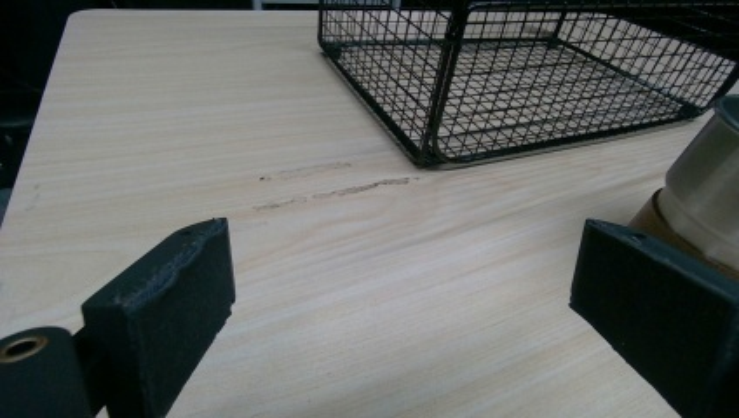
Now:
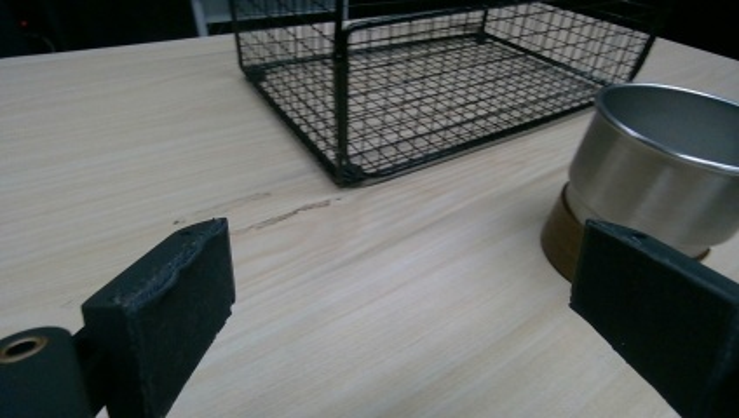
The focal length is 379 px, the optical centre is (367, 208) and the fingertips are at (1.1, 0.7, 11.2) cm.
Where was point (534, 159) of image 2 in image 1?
[609, 167]
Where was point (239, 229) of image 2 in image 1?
[323, 192]
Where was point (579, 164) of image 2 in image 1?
[683, 170]
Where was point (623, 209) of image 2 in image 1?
[732, 220]
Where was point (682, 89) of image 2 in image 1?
out of view
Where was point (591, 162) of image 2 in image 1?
[700, 169]
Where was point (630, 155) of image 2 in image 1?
out of view
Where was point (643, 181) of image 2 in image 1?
out of view
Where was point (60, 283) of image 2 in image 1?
[158, 218]
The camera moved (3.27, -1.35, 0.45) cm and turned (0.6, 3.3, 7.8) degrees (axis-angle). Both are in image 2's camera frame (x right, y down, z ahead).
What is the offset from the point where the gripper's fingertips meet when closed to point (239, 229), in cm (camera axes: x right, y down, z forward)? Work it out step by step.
In image 1: (323, 192)
Lens distortion: small
Corrected for the turn = (323, 192) rotated by (-0.6, -3.3, -7.8) degrees = (299, 204)
Parallax in x = 299 - 239 = 60 px
Pixels from centre = 299 - 367 = -68 px
Depth = (focal length * move right - pixels from centre * move ahead) / parallax = (379 * 3.27 - (-68) * 0.45) / 60 = (1239.33 - (-30.6)) / 60 = 1269.93 / 60 = 21.2 cm
Right of the camera = (x - centre x) * depth / focal length = (239 - 367) * 21.2 / 379 = -7.2 cm
Down from the camera = (y - centre y) * depth / focal length = (229 - 208) * 21.2 / 379 = 1.2 cm
From the fingertips = (right, down, depth) - fingertips = (-7.2, 1.2, 21.2) - (1.1, 0.7, 11.2) = (-8.3, 0.5, 10.0) cm
Is that point where the fingertips would close? no
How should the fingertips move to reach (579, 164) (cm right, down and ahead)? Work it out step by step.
In image 1: (683, 170)
Lens distortion: small
Corrected for the turn = (683, 170) rotated by (-0.6, -3.3, -7.8) degrees = (640, 136)
Parallax in x = 640 - 579 = 61 px
Pixels from centre = 640 - 367 = 273 px
Depth = (focal length * move right - pixels from centre * move ahead) / parallax = (379 * 3.27 - 273 * 0.45) / 61 = (1239.33 - 122.85) / 61 = 1116.48 / 61 = 18.3 cm
Right of the camera = (x - centre x) * depth / focal length = (579 - 367) * 18.3 / 379 = 10.2 cm
Down from the camera = (y - centre y) * depth / focal length = (164 - 208) * 18.3 / 379 = -2.1 cm
From the fingertips = (right, down, depth) - fingertips = (10.2, -2.1, 18.3) - (1.1, 0.7, 11.2) = (9.1, -2.8, 7.1) cm
Is that point where the fingertips would close? no
